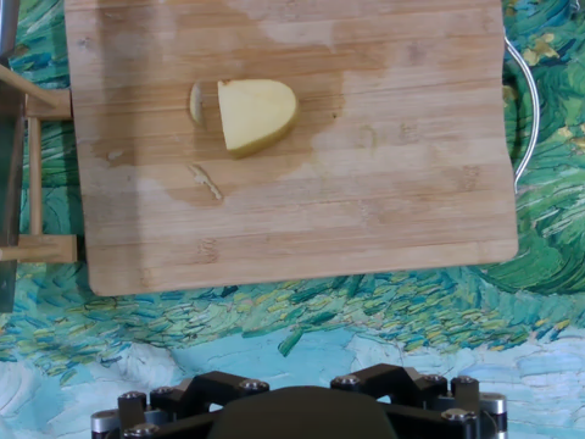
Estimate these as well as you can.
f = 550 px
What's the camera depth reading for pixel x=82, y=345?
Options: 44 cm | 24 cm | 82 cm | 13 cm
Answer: 44 cm
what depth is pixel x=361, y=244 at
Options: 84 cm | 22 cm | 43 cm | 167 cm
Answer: 43 cm
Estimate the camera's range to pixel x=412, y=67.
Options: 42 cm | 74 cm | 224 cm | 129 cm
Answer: 42 cm
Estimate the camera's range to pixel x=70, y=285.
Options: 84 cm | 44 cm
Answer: 44 cm
